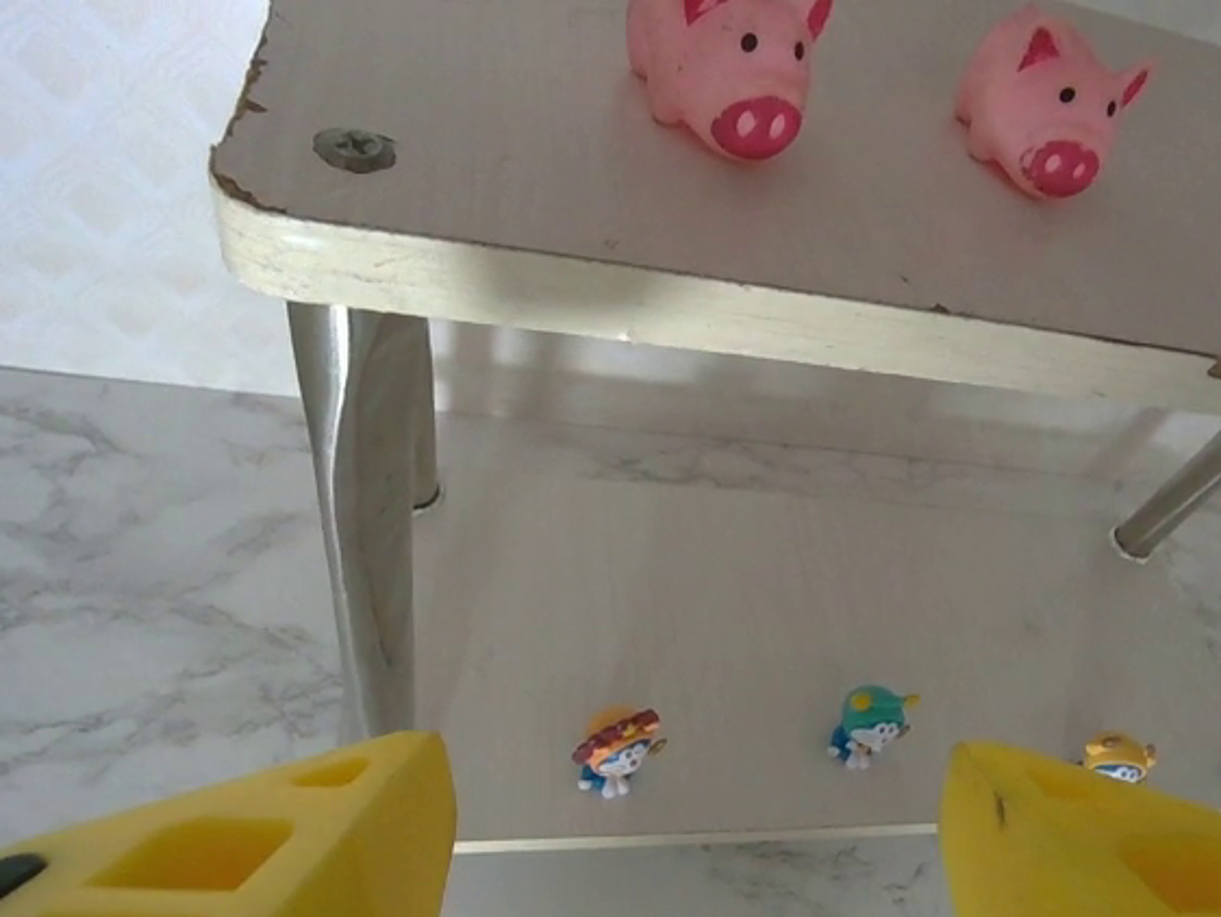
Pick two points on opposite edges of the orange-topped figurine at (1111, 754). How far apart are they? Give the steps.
Real span: about 3.3 cm
Edges: (1084, 745), (1150, 767)
Apparent span = sqrt((1150 - 1084)^2 + (767 - 745)^2) = 70 px
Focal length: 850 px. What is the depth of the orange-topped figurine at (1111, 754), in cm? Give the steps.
Distance from the camera = focal length * real span / apparent span = 850 * 3.3 / 70 = 40.1 cm
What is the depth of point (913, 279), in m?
0.154
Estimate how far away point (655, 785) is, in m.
0.379
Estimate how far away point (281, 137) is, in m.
0.130
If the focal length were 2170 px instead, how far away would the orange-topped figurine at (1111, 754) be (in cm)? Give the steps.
Distance from the camera = focal length * real span / apparent span = 2170 * 3.3 / 70 = 102.3 cm
